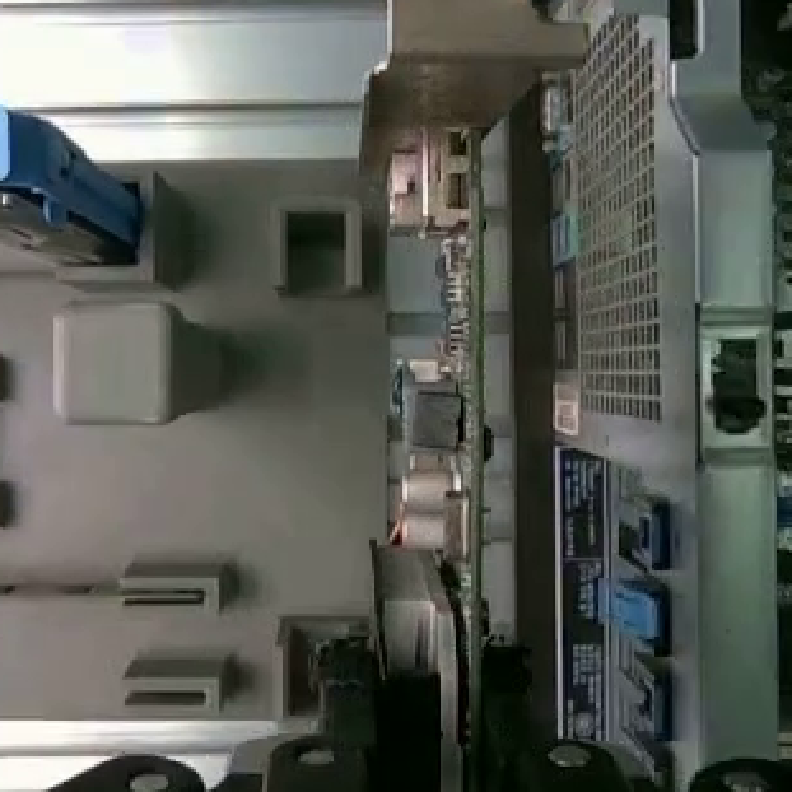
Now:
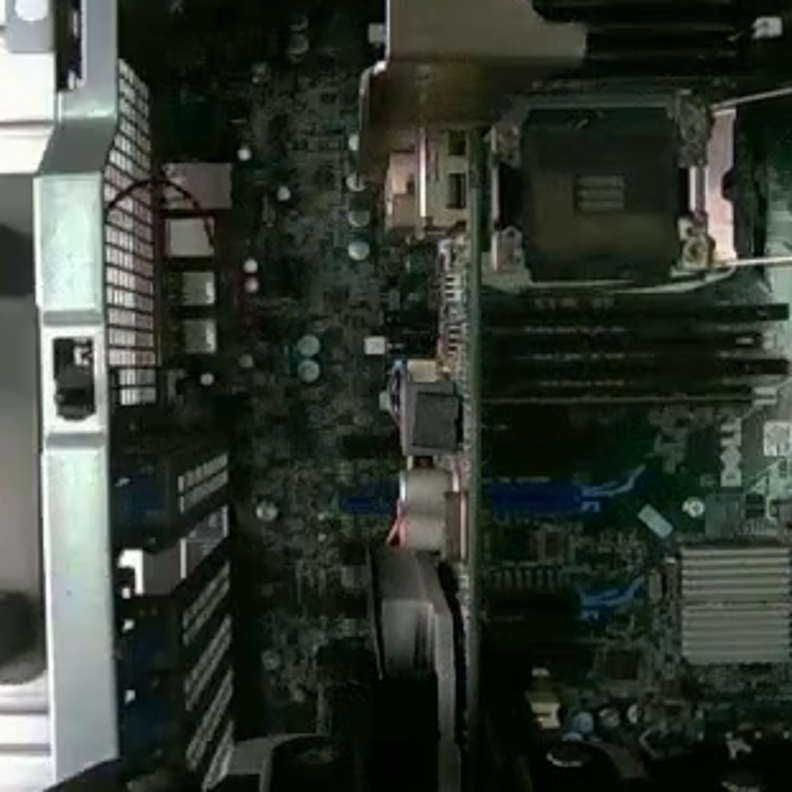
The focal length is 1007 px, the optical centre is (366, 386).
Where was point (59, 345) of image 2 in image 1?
[722, 347]
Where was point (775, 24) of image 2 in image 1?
out of view
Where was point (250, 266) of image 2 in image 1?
hidden
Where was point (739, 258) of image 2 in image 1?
out of view
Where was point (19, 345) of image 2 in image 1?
[370, 352]
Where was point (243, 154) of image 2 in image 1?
hidden
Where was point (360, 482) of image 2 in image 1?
hidden
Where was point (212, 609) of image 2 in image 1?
hidden
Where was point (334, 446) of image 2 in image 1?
hidden
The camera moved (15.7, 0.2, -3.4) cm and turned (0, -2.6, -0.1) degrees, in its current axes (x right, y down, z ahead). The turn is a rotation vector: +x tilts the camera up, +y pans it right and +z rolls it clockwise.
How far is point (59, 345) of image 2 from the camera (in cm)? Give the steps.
In image 1: (722, 347)
Lens distortion: small
Corrected for the turn = (722, 347) rotated by (0, 2.6, 0.1) degrees = (774, 347)
Parallax in x = 774 - 59 = 715 px
Pixels from centre = 774 - 366 = 408 px
Depth = (focal length * move right - pixels from centre * move ahead) / parallax = (1007 * 15.7 - 408 * (-3.4)) / 715 = (15809.9 - (-1387.2)) / 715 = 17197.1 / 715 = 24.1 cm
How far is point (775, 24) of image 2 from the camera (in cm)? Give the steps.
In image 1: out of view, so can't triangulate
Depth ~ 35.9 cm
